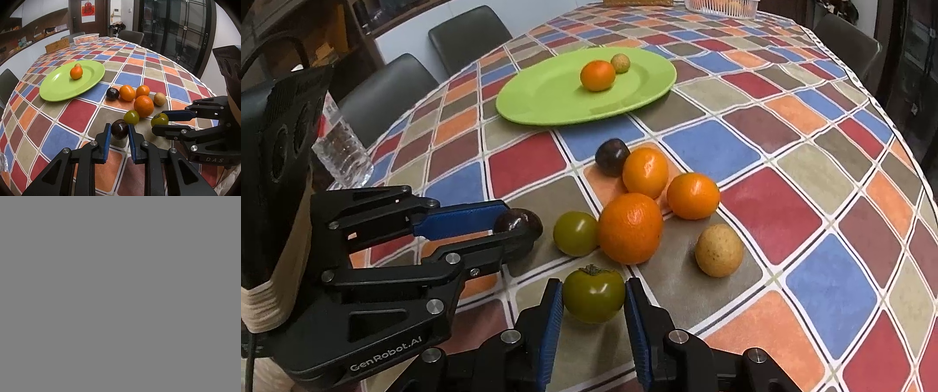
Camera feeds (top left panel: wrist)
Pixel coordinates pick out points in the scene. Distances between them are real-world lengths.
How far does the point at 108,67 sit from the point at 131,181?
33.0cm

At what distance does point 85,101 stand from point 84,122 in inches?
2.15

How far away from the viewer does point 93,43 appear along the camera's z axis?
2.142 feet

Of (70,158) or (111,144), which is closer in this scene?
(70,158)

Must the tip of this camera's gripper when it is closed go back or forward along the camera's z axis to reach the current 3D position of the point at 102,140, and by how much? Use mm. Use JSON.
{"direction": "back", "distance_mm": 42}

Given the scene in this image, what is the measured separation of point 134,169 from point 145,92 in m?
0.15

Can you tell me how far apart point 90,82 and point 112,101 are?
8.1cm

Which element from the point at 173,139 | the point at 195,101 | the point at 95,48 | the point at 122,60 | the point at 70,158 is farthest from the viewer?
the point at 95,48

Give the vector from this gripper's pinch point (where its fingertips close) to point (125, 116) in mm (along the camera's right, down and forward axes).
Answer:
(10, -12, 20)

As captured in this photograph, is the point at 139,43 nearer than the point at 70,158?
No

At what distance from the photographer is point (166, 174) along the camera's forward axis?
5.4 cm

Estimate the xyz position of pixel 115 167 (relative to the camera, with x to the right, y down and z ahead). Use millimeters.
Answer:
(-7, 95, 111)

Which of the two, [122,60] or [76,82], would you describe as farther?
[122,60]

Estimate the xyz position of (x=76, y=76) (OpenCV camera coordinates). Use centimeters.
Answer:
(-12.4, -7.4, 23.7)

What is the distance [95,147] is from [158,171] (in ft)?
0.18

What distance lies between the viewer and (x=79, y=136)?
0.470 ft

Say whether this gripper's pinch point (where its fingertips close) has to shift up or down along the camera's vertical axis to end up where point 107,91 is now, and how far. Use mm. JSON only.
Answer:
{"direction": "up", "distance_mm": 58}

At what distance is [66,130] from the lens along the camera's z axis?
148 mm

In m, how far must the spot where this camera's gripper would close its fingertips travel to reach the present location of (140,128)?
0.05

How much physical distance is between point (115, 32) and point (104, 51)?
5.995 feet

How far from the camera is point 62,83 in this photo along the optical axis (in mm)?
243

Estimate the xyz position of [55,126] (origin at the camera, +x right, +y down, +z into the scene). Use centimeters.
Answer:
(-13.0, 4.9, 15.1)

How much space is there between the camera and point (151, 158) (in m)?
0.06

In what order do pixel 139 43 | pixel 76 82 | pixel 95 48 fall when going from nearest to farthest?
pixel 76 82 < pixel 95 48 < pixel 139 43

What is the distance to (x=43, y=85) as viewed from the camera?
217 mm

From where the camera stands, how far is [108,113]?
18.0 cm

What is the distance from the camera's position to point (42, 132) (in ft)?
0.45
